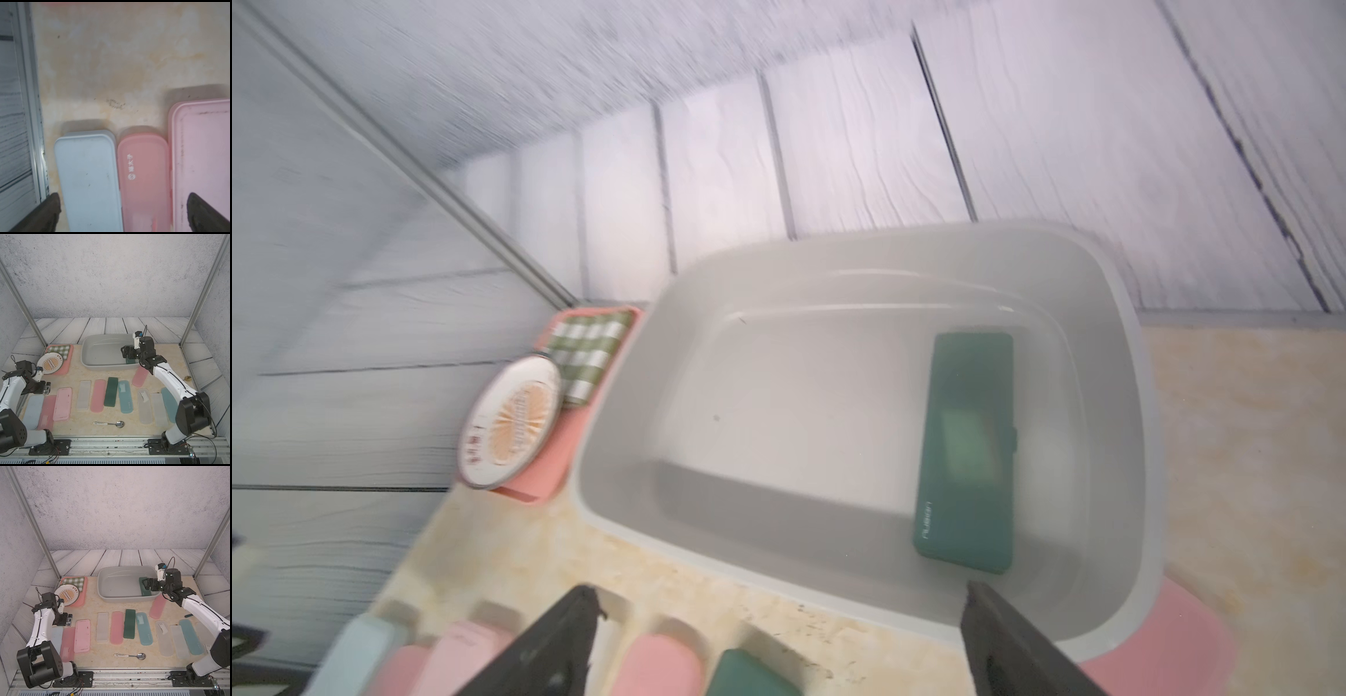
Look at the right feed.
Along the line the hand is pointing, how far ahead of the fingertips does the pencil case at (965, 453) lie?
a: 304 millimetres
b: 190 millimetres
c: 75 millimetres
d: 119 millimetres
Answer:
b
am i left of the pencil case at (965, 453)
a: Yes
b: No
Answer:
a
